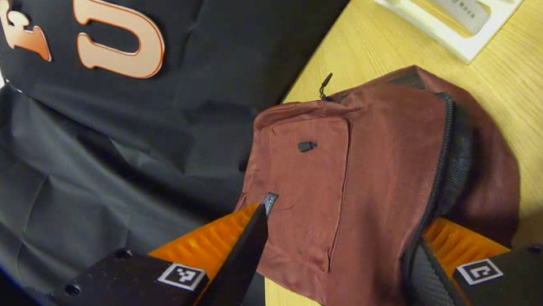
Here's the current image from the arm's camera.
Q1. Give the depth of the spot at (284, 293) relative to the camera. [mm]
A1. 393

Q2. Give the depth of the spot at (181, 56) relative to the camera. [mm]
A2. 577

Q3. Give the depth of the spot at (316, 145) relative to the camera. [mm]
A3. 333

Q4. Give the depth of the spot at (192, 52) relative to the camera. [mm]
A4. 570

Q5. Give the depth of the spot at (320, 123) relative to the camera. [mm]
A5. 335

